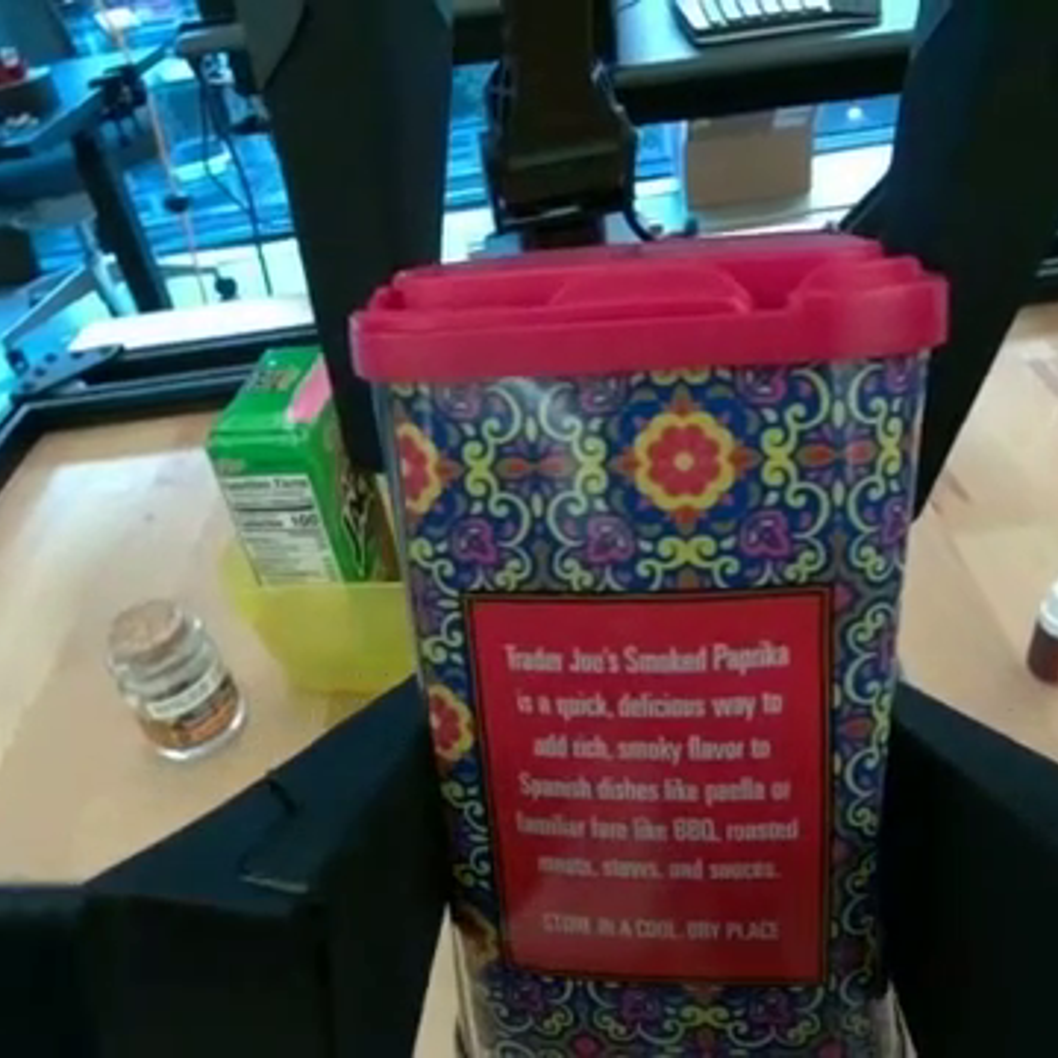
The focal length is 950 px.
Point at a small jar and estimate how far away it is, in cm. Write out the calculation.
Position in the image: (171, 674)
Edges: (133, 606), (211, 748)
Apparent span = √((211 − 133)² + (748 − 606)²) = 162 px
Real span ≈ 6.6 cm
Distance = focal length × real span ÷ apparent span = 950 × 6.6 ÷ 162 = 38.7 cm
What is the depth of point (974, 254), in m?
0.09
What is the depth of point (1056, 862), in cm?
6.3
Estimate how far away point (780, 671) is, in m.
0.08
